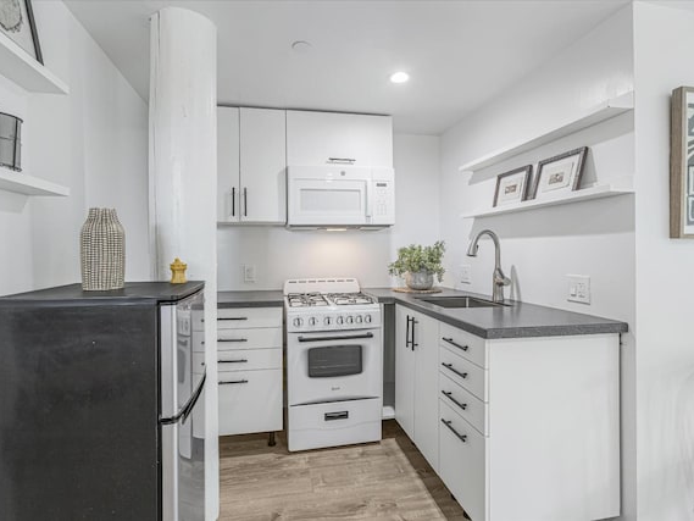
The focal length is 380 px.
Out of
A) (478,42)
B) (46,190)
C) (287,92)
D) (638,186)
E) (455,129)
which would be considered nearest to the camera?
(46,190)

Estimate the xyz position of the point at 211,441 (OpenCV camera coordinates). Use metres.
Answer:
(-0.65, 0.87, 1.83)

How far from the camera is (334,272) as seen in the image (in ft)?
10.4

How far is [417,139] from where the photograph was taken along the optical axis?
3.38 metres

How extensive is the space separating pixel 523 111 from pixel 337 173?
126 cm

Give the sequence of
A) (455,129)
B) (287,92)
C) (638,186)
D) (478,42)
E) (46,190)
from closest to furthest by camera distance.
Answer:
(46,190) < (638,186) < (478,42) < (287,92) < (455,129)

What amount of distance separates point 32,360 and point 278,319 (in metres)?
1.48

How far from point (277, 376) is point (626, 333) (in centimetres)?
191

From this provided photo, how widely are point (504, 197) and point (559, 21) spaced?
959 mm

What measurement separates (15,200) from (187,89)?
804 mm

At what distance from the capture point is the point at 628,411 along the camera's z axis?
1.62 m

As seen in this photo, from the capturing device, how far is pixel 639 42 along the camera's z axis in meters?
1.60

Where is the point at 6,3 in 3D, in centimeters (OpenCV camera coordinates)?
(-108, -82, 121)

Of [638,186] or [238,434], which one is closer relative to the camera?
[638,186]

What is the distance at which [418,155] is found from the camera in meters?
3.38

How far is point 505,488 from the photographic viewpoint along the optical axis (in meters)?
1.55

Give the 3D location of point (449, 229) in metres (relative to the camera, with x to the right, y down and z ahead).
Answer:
(0.86, -0.26, 3.21)

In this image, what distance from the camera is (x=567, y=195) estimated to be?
1.77 meters

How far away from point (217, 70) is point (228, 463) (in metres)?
2.34

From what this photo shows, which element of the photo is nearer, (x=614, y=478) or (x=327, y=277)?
(x=614, y=478)

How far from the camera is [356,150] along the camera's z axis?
2885 millimetres

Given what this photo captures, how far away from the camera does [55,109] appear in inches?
59.8

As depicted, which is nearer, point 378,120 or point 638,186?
point 638,186
